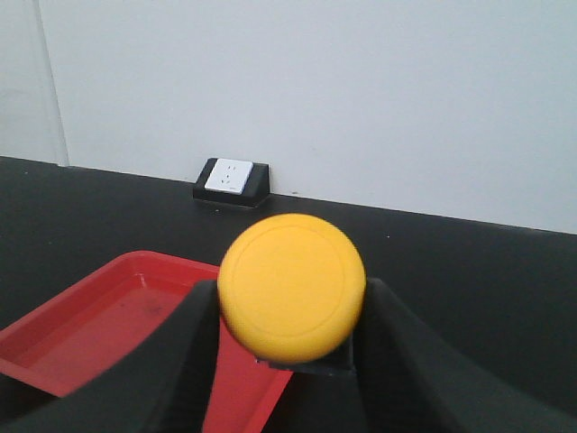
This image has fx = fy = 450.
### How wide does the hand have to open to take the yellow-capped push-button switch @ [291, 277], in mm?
approx. 36 mm

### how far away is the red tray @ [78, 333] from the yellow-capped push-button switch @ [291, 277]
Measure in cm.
approx. 53.3 cm

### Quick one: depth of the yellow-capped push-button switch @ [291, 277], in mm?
approx. 111 mm

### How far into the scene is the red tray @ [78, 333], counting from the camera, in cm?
approx. 55.4 cm

